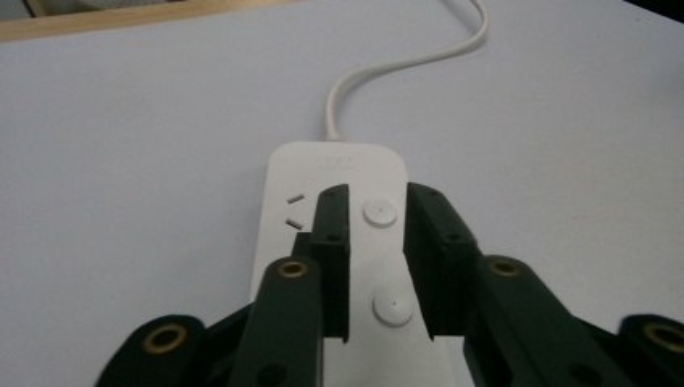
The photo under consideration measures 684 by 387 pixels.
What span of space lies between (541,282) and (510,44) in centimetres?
35.5

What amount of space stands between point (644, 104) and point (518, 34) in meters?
0.14

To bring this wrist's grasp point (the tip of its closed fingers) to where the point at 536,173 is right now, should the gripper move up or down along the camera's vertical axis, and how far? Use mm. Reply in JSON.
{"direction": "up", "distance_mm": 21}

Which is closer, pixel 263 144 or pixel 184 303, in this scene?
pixel 184 303

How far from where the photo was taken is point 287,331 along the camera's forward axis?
0.182 feet

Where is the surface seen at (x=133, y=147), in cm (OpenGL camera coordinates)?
(-12.5, 2.8, -20.8)

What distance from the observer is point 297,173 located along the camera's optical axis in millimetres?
163

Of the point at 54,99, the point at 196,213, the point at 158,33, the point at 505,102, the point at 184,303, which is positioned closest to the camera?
the point at 184,303

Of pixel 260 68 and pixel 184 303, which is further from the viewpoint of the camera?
pixel 260 68

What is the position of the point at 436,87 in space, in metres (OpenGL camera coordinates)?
(0.076, 0.086, -0.282)

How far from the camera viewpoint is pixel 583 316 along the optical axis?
16.2 cm

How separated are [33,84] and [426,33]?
329 mm

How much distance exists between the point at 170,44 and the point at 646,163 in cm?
37.5

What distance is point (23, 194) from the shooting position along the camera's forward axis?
0.590 ft

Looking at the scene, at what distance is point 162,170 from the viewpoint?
199 millimetres

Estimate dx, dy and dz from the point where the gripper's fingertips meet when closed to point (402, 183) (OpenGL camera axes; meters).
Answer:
(0.019, 0.013, -0.053)

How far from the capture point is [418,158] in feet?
0.73

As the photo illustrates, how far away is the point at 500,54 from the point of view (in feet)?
1.09

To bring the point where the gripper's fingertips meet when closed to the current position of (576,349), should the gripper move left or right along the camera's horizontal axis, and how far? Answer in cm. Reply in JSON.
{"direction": "right", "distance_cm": 2.5}

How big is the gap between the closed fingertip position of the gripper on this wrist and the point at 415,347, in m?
0.05

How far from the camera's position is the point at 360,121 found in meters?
0.24

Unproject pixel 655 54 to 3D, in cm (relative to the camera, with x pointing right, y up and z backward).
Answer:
(32.8, 14.7, -36.5)

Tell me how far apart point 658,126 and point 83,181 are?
1.323 ft

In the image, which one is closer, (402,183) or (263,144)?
(402,183)

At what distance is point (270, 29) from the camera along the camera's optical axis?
1.072 feet

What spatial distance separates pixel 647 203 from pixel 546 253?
3.60 inches

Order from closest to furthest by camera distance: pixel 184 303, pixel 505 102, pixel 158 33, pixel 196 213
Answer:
1. pixel 184 303
2. pixel 196 213
3. pixel 505 102
4. pixel 158 33
